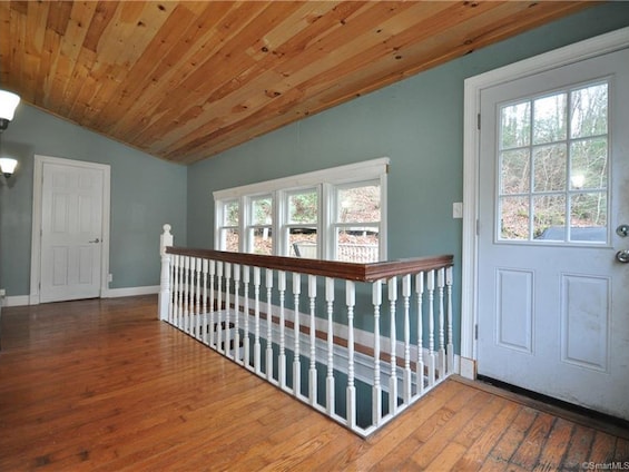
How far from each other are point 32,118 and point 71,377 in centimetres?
392

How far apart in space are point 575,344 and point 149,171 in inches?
223

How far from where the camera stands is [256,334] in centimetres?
235

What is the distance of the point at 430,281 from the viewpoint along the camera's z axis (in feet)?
6.89

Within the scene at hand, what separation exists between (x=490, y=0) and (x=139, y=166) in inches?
200

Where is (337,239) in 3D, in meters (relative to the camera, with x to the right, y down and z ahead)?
(0.24, 0.04, 3.31)

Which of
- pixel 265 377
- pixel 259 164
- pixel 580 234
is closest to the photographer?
pixel 580 234

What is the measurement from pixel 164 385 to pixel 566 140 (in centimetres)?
286

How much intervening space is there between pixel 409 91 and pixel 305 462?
2.58 metres

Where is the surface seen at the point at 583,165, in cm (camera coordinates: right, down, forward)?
(153, -40, 181)

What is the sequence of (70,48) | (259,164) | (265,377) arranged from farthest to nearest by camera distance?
(259,164), (70,48), (265,377)

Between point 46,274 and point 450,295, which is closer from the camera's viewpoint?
point 450,295

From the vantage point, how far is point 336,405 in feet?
10.3

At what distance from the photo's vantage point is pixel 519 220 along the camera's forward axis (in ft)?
6.75

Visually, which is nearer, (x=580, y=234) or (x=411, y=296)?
(x=580, y=234)

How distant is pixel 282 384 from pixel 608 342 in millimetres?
1861

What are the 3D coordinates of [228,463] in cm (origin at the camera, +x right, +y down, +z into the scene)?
(-36, 97, 139)

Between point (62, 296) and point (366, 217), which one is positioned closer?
point (366, 217)

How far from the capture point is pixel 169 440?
1535mm

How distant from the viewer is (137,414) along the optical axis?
1741mm

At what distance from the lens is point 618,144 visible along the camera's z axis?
1.69m

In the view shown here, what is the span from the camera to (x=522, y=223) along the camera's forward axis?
2.05 m

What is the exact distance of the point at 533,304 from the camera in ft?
6.51
